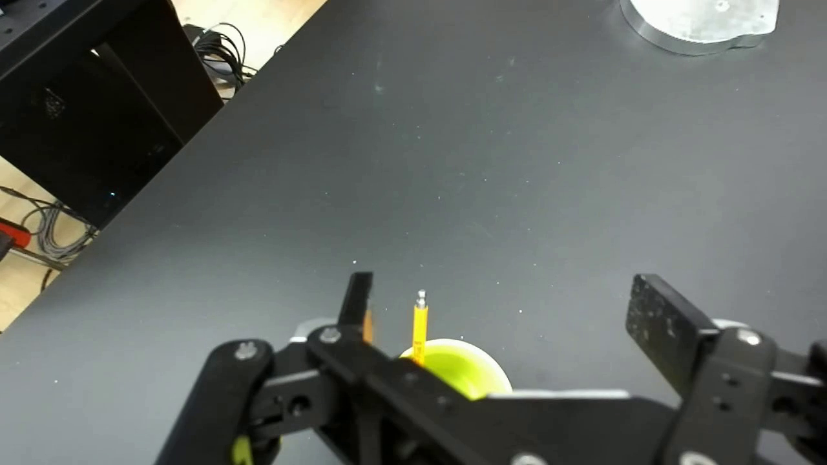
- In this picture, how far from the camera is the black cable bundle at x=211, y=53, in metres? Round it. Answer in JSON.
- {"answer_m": 1.28}
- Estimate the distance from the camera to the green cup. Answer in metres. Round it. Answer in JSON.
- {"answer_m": 0.30}
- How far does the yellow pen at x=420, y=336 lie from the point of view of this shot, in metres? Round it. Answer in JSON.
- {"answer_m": 0.29}
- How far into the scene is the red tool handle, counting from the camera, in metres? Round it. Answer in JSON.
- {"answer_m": 0.47}
